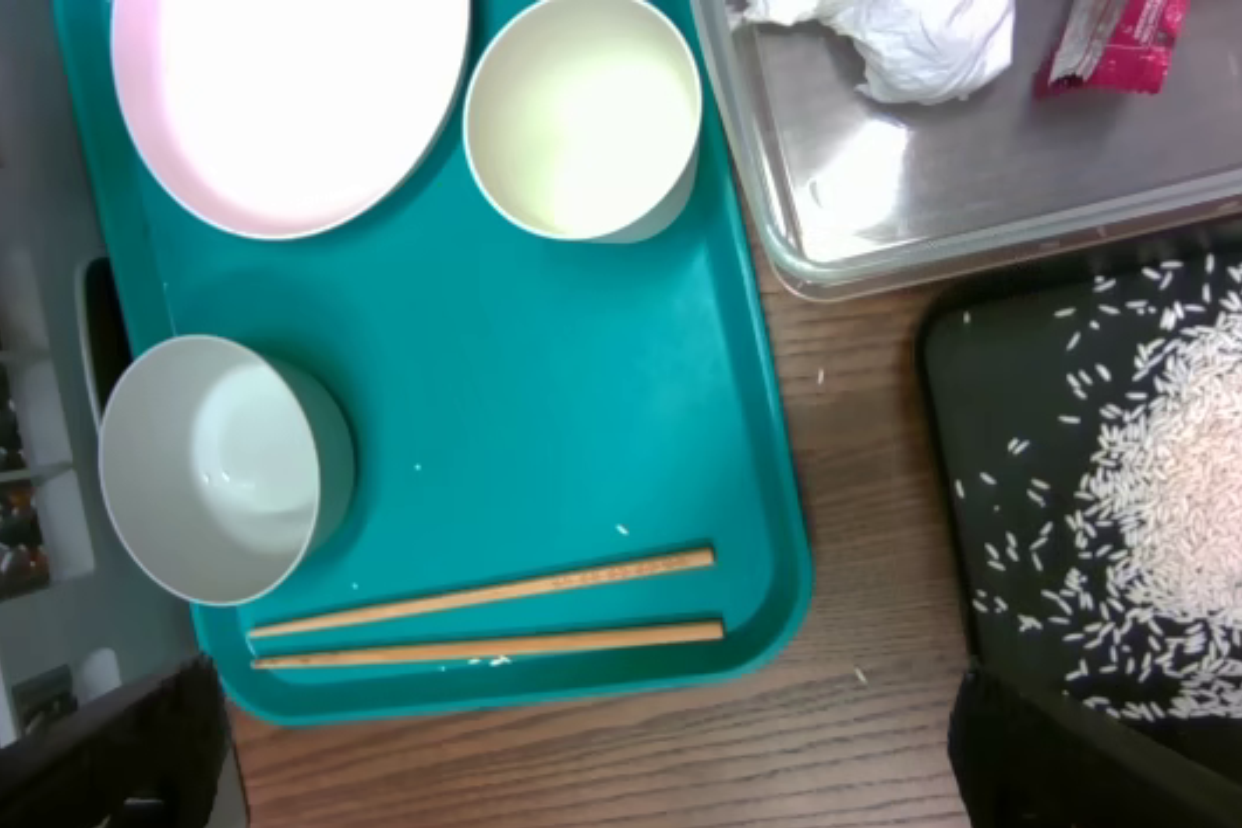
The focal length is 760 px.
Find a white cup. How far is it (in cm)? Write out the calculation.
Pixel: (583, 92)
Opposite edges: (464, 121), (700, 121)
Apparent size = 700 - 464 = 236 px
True size ≈ 7.6 cm
Depth = focal length · true size / apparent size = 760 · 7.6 / 236 = 24.5 cm
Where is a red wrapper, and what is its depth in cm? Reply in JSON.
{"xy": [1114, 54], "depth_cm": 22.8}
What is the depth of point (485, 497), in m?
0.349
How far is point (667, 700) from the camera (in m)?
0.337
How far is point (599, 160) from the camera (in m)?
0.243
